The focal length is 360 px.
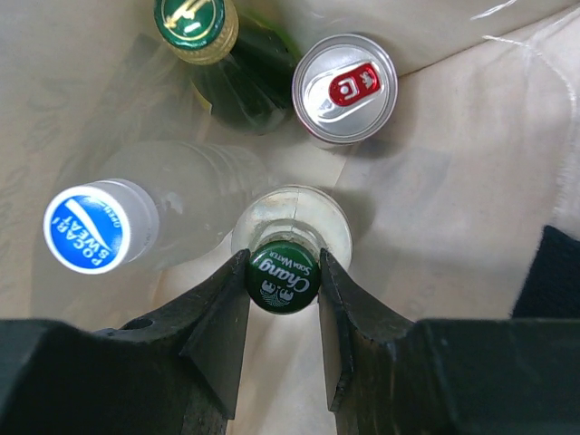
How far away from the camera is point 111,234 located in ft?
0.38

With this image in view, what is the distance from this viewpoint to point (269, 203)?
0.18 meters

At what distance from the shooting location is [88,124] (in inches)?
6.00

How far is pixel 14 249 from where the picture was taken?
0.14 m

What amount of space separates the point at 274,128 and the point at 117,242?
0.17 m

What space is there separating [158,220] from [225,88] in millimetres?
84

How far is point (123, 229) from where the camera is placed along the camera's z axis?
0.12m

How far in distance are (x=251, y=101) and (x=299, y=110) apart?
0.04 metres

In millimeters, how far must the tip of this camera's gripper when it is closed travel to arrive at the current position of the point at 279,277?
30

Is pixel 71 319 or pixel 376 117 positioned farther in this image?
pixel 71 319

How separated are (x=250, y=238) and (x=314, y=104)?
0.07m

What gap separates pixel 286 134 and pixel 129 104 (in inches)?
5.94

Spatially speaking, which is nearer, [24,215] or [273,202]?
[24,215]

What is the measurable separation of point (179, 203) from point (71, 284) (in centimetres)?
10.2

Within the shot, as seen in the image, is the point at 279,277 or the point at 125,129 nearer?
the point at 279,277

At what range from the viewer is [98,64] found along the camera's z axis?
0.14 metres

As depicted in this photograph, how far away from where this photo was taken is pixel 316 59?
0.569 feet

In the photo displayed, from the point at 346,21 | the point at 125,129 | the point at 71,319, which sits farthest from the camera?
the point at 71,319

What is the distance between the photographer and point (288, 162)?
0.32 meters

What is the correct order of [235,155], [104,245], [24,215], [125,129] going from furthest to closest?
[235,155] > [125,129] > [24,215] > [104,245]

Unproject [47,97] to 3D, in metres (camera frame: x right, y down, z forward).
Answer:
(-0.087, -0.041, 0.123)

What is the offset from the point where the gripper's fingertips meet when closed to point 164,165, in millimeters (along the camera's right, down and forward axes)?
(-53, -40, 7)

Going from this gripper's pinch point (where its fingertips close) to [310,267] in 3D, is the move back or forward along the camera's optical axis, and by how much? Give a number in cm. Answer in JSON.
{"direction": "back", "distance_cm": 2.6}

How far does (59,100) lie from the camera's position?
0.13 metres

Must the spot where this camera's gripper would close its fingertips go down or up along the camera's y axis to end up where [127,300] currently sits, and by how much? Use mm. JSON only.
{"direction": "down", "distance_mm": 50}

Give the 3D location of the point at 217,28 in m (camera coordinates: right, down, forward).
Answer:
(-0.028, -0.065, 0.123)

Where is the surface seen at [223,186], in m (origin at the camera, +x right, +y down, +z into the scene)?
(-0.040, -0.016, 0.196)
